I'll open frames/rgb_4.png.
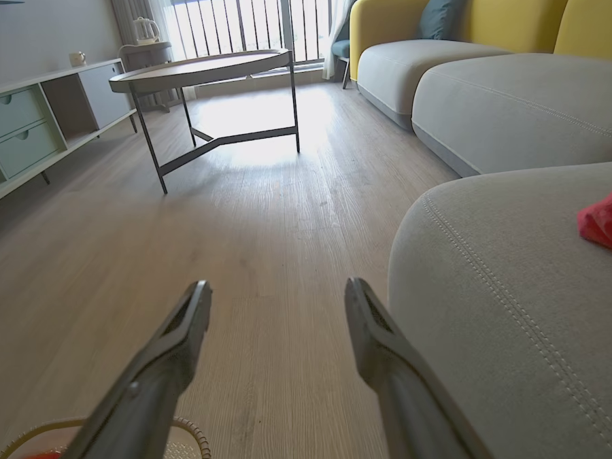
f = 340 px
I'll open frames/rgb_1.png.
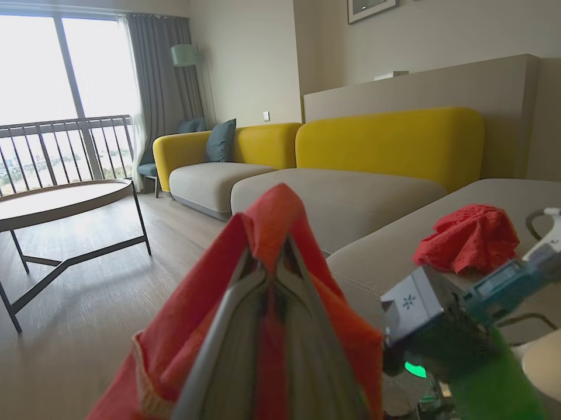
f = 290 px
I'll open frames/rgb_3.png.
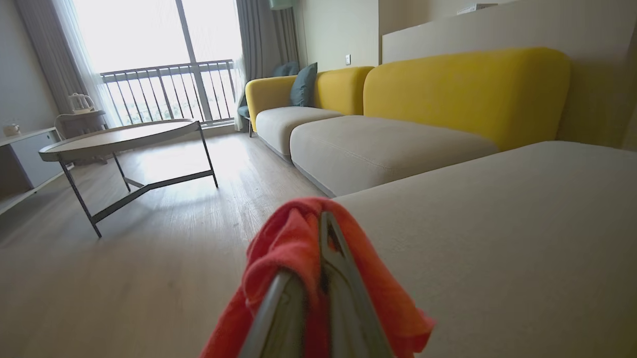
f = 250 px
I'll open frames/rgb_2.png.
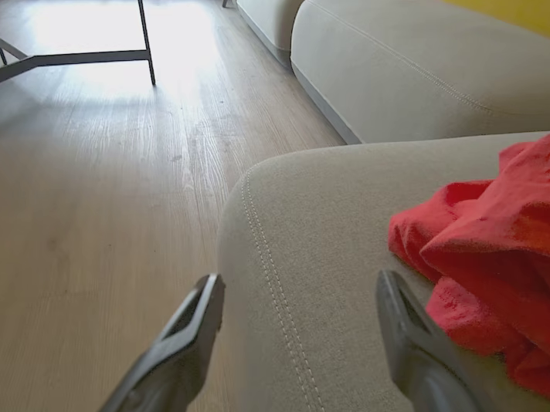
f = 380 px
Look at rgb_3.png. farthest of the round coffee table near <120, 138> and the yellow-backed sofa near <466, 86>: The round coffee table.
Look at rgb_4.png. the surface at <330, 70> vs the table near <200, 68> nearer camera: The table near <200, 68>.
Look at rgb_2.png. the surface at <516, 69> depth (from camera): 68.8 centimetres.
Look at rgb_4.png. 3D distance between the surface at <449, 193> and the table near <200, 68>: 115.1 centimetres.
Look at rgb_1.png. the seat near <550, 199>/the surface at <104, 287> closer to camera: The seat near <550, 199>.
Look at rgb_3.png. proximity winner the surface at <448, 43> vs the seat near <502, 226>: The seat near <502, 226>.
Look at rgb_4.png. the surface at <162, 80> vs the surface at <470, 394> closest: The surface at <470, 394>.
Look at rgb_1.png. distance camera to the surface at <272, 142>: 220.6 centimetres.
